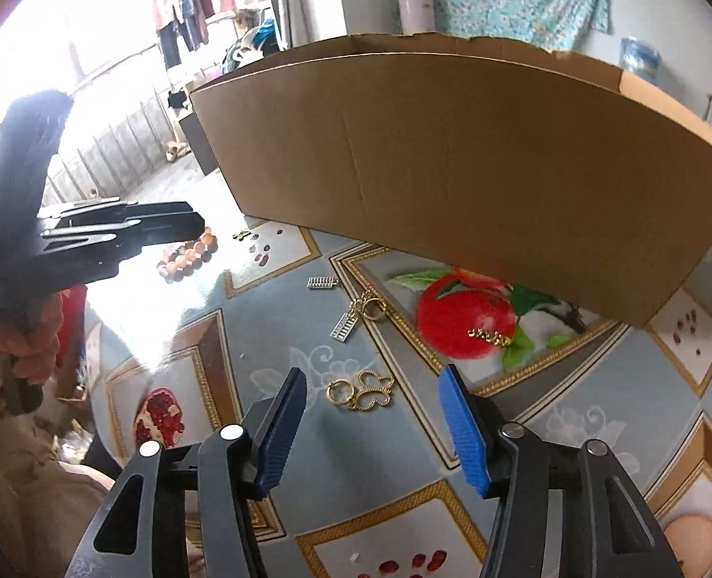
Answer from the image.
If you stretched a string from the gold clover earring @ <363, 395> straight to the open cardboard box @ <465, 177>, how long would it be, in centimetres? 9.2 centimetres
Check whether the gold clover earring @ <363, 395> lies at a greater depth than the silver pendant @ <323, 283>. No
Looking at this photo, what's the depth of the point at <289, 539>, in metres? 0.079 metres
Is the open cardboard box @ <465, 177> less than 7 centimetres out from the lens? No
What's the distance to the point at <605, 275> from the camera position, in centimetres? 9.4 centimetres
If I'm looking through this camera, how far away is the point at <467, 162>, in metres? 0.094 metres
